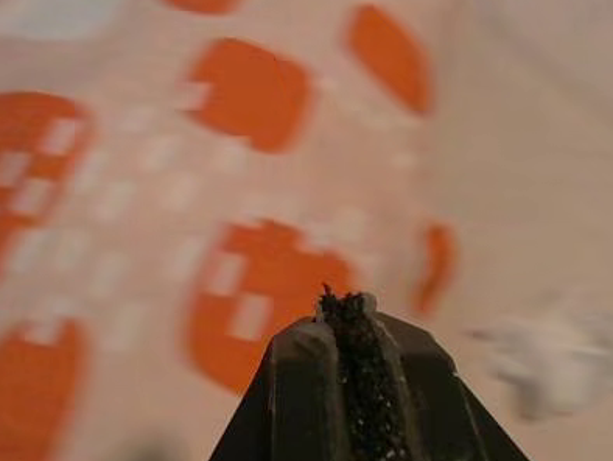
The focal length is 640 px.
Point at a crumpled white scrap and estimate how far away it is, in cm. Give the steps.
Position in the image: (553, 360)
Opposite edges: (552, 303), (587, 403)
Size in pixels = √((587 − 552)² + (403 − 303)²) = 106 px
Physical size ≈ 6.2 cm
Distance from the camera = focal length × physical size ÷ size in pixels = 640 × 6.2 ÷ 106 = 37.4 cm
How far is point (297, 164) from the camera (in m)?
0.249
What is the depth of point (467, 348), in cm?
36.4
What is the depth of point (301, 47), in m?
0.282
